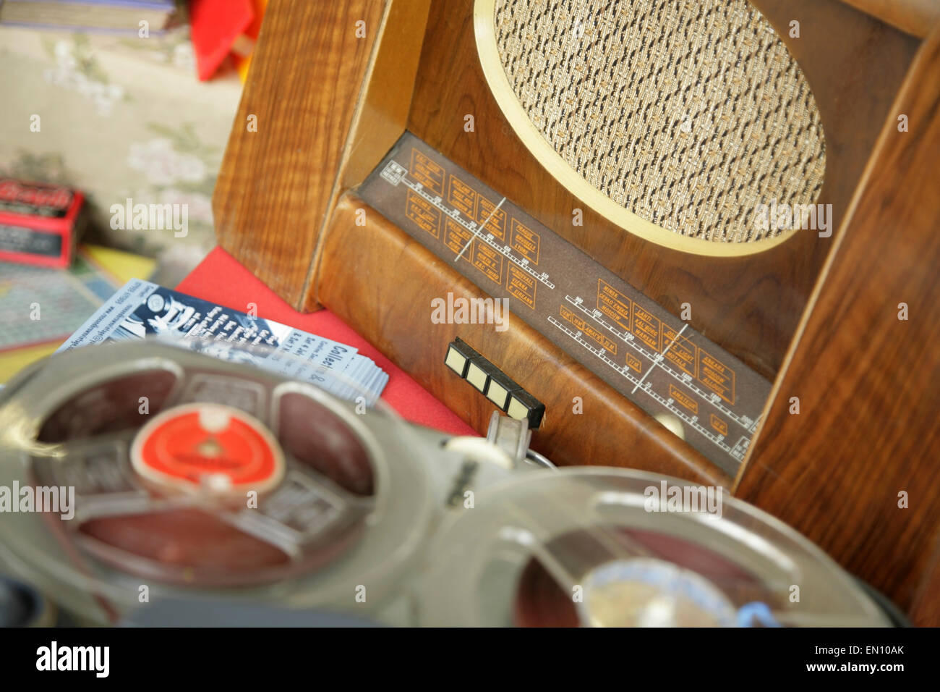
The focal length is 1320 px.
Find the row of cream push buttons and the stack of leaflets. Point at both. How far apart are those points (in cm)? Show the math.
Row of cream push buttons: at (494, 384), depth ≈ 57.5 cm
Stack of leaflets: at (231, 338), depth ≈ 60.8 cm
Gap in the image plane ≈ 12.2 cm
Depth gap = 60.8 - 57.5 = 3.3 cm
Total distance = √(gap in the image plane² + depth gap²) = √(12.2² + 3.3²) = 12.6 cm
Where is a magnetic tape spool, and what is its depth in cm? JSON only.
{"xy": [627, 562], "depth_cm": 40.8}
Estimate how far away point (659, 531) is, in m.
0.418
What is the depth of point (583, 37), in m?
0.542
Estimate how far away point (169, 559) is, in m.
0.395
